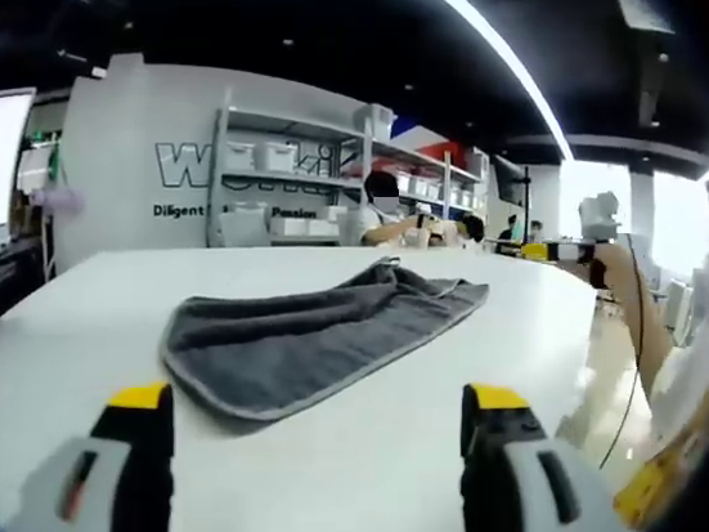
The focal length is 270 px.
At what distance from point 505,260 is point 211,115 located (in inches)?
113.31

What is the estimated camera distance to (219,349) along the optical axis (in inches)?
10.70

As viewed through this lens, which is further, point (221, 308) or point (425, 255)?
point (425, 255)

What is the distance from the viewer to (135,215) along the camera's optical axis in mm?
1918

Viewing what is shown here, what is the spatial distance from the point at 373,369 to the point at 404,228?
150.2cm

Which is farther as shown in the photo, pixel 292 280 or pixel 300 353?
pixel 292 280

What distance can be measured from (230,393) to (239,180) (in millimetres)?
2756

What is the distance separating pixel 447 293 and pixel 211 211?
2476 millimetres

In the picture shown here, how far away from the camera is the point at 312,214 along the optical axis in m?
3.139

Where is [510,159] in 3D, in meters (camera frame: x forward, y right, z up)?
(5.310, 3.751, 2.492)

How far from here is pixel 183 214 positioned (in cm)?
224.6

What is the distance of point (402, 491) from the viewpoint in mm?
128

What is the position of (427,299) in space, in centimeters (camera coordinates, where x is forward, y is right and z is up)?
(52.3, 14.6, -6.6)

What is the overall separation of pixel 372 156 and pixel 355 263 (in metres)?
3.003

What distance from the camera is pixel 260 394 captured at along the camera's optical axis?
20.7 cm

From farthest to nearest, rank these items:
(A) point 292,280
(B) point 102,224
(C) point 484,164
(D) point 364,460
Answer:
(C) point 484,164, (B) point 102,224, (A) point 292,280, (D) point 364,460

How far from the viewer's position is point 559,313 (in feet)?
1.625

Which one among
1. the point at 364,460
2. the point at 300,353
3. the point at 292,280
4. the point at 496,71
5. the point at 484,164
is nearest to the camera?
the point at 364,460

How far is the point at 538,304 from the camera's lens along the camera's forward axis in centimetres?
56.5

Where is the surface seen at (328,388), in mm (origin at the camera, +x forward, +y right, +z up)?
(238, -23, -116)

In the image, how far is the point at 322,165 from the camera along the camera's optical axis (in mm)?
3107

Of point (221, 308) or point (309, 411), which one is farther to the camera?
point (221, 308)

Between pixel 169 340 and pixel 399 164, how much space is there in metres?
4.101
